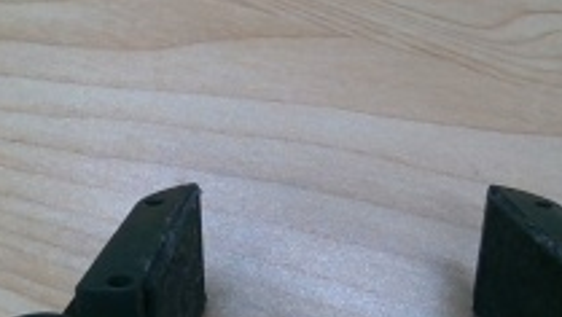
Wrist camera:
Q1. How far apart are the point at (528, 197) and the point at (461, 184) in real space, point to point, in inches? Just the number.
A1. 1.3

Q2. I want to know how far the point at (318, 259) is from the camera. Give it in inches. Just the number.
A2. 4.3

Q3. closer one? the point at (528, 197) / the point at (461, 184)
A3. point at (528, 197)

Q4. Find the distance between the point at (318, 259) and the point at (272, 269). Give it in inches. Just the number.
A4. 0.4

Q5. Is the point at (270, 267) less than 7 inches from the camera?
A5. Yep

